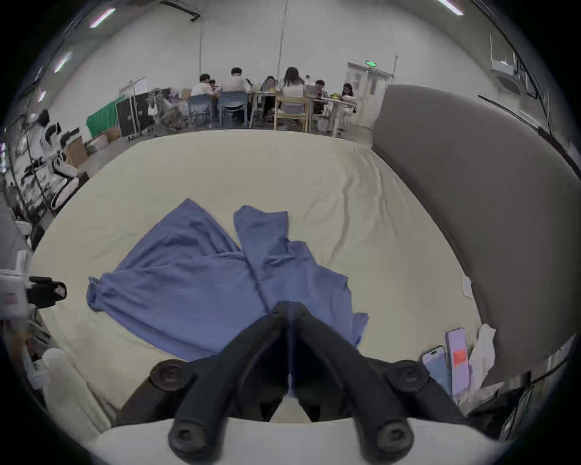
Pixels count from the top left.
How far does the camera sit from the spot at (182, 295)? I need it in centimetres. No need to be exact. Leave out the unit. 26
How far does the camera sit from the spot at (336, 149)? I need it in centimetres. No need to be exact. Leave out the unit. 88
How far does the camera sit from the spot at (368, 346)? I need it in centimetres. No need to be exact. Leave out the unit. 24
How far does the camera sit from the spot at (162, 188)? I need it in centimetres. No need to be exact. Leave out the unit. 49
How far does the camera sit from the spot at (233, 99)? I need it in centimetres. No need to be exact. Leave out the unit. 221
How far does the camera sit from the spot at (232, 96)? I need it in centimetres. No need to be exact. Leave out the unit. 217
